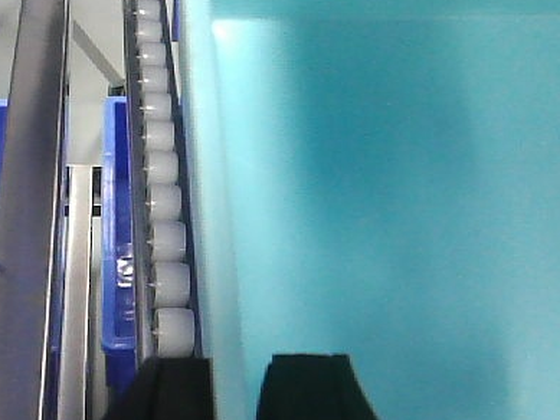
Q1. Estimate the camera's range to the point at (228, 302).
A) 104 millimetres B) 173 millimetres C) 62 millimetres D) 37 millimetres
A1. A

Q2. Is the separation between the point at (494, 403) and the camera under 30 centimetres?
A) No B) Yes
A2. B

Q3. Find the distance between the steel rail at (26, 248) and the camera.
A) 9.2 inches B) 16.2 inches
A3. B

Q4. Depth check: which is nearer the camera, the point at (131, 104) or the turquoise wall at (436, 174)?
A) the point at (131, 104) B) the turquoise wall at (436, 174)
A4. B

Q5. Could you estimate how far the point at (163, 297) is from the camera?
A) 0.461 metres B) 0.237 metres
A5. A

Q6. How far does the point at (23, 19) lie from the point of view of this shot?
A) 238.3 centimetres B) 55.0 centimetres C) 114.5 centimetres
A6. B

